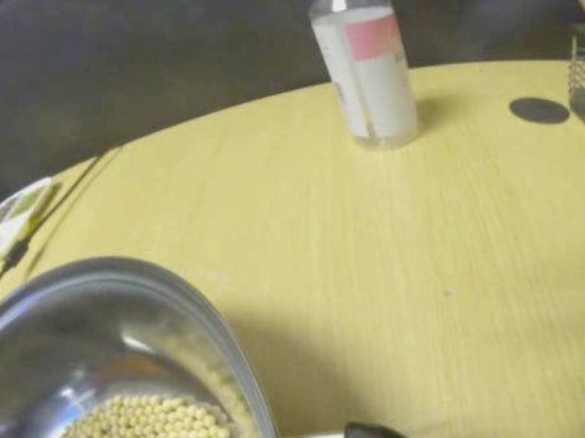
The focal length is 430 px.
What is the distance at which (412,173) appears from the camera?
323mm

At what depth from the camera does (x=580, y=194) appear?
25.4 cm

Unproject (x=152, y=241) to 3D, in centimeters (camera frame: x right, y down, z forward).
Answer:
(-12.8, 1.8, 37.3)

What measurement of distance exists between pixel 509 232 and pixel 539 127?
0.155 metres

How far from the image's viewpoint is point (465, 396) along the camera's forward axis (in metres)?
0.176

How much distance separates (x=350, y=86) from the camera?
0.321m

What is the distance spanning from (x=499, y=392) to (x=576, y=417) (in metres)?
0.044

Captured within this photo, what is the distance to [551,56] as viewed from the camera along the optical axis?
43.0cm

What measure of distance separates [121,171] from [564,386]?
0.540 meters

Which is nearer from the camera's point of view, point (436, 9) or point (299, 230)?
point (299, 230)

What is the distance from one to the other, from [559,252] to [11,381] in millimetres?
369

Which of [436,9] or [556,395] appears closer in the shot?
[556,395]

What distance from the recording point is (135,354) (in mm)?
221

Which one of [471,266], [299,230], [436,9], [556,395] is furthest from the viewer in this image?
[436,9]

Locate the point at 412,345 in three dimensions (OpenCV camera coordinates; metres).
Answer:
(0.065, 0.076, 0.209)

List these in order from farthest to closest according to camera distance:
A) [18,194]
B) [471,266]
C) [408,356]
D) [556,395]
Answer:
[18,194], [471,266], [408,356], [556,395]

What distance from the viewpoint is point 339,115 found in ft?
1.430

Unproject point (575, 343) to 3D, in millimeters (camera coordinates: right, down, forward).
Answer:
(149, 67, 175)

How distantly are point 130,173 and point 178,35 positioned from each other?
0.204 meters

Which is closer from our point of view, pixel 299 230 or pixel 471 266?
pixel 471 266

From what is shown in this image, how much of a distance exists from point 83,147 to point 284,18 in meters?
0.364

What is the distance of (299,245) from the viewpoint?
30.0 centimetres

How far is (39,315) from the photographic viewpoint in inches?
8.62
